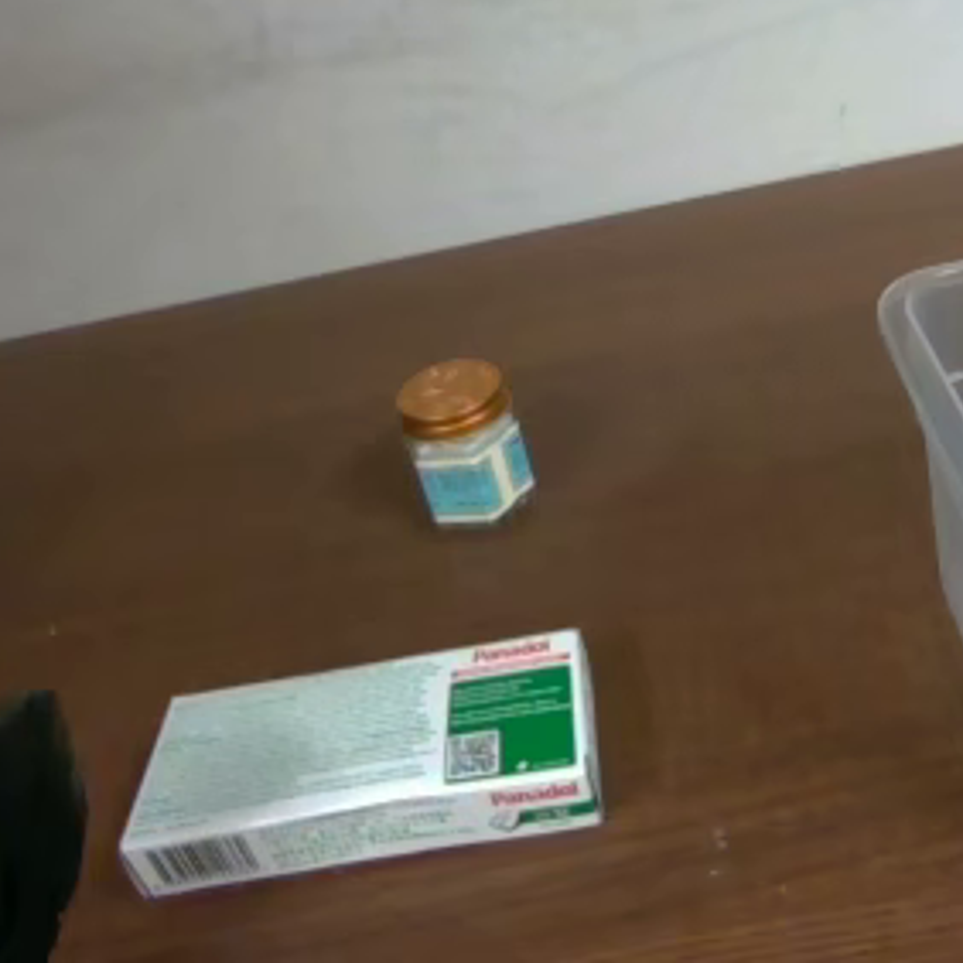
Give your best guess for how wide the small gold-lidded jar at (459,404) is. Use a full sentence.
The breadth of the small gold-lidded jar at (459,404) is about 37 mm.
How long would the small gold-lidded jar at (459,404) be if I held it up to a ruler? Use a full sentence.
Physically, the small gold-lidded jar at (459,404) is about 61 mm in length.
Looking at this photo, what's the depth of the small gold-lidded jar at (459,404)? Use a full sentence.
The small gold-lidded jar at (459,404) has a depth from the camera of 390 mm.
